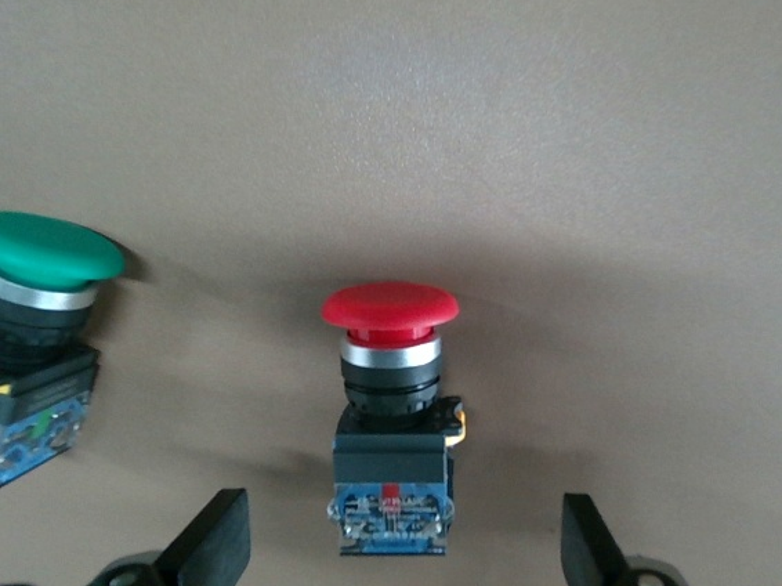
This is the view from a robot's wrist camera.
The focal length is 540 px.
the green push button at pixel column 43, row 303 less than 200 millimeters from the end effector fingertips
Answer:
yes
